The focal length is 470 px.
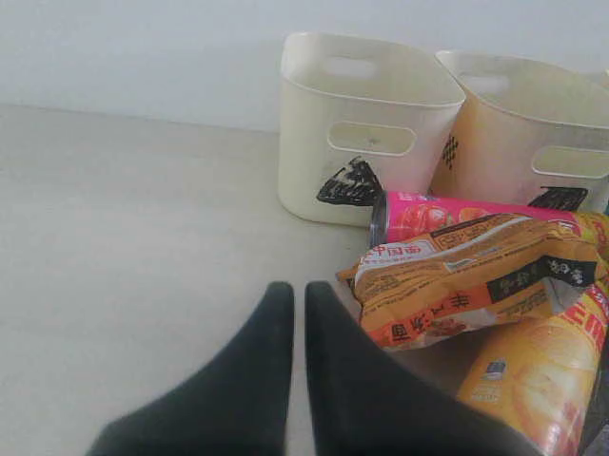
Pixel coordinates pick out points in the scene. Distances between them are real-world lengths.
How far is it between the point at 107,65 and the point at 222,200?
0.925 ft

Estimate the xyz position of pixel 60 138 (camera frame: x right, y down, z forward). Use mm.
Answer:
(-301, -85, 587)

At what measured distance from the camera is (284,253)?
441 millimetres

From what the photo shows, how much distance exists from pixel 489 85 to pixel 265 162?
330 millimetres

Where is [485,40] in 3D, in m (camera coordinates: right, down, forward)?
(0.243, -0.221, 0.627)

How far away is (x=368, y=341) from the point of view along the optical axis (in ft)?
0.275

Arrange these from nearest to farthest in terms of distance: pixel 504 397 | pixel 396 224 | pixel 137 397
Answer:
pixel 504 397, pixel 137 397, pixel 396 224

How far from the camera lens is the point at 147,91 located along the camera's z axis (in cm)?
65.5

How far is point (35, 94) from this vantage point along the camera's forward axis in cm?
65.4

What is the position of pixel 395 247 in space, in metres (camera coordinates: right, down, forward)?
(0.065, 0.029, 0.330)

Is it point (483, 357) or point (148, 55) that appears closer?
point (483, 357)

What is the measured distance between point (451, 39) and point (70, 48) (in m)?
0.501

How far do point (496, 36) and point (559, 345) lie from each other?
0.469 meters

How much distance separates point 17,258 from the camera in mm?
394

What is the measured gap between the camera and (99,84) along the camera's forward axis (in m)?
0.647

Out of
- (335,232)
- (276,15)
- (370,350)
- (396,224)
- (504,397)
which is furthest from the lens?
(276,15)

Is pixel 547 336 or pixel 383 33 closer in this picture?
pixel 547 336

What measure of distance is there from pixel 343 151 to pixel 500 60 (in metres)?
0.335

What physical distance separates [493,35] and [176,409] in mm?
672

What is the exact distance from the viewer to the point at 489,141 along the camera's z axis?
1.467 ft

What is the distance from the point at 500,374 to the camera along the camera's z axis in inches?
10.87

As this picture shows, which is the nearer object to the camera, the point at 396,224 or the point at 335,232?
the point at 396,224

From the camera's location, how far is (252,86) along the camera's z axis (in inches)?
25.79
